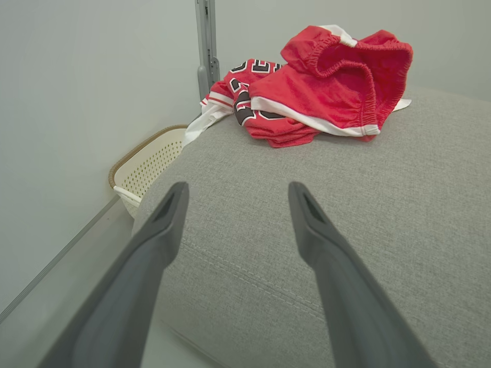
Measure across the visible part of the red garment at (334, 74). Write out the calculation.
True span ≈ 16.1 cm
Opposite edges: (284, 58), (401, 96)
Apparent span = √((401 - 284)² + (96 - 58)²) = 123 px
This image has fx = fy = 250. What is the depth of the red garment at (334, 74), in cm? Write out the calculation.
Depth = focal length × true span / apparent span = 250 × 16.1 / 123 = 32.7 cm
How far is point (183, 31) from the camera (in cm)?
73.4
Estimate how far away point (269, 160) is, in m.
0.303
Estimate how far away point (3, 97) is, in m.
0.362
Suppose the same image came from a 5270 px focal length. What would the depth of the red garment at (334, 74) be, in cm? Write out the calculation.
Depth = focal length × true span / apparent span = 5270 × 16.1 / 123 = 689.8 cm
